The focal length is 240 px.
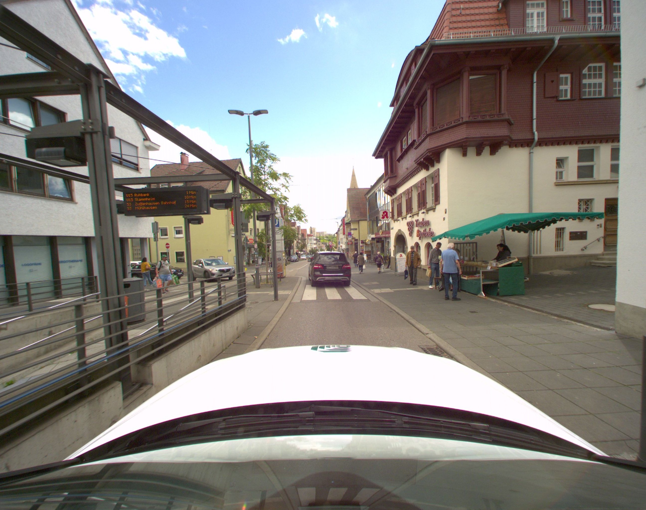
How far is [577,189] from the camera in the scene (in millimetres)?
26895

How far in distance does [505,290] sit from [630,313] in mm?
3537

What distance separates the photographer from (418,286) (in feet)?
33.9

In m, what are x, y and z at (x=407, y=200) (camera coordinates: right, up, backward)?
(4.86, 3.16, -14.61)

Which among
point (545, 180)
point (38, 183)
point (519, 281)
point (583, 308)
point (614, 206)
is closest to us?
point (614, 206)

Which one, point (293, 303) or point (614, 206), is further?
point (293, 303)

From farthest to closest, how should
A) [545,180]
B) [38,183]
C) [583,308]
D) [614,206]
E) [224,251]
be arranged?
[224,251], [38,183], [545,180], [583,308], [614,206]

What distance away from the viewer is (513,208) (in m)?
9.83

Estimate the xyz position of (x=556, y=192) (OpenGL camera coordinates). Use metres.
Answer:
(9.25, 2.46, -9.79)

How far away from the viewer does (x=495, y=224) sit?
7222 millimetres

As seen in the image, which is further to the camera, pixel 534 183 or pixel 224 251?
pixel 224 251

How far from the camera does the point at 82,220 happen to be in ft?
36.8

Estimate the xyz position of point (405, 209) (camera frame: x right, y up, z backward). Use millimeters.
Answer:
(5111, 2835, -15803)

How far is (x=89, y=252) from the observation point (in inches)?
463

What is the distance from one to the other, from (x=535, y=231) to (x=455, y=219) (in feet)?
10.8

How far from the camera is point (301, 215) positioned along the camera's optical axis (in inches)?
501

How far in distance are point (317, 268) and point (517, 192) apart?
28.9 ft

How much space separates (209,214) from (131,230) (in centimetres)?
1221

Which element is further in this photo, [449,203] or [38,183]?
[38,183]

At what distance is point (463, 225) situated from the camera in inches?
330

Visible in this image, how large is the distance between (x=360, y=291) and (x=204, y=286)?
25.0ft

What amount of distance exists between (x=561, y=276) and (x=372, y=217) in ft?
124

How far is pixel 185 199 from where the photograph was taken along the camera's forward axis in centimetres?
506
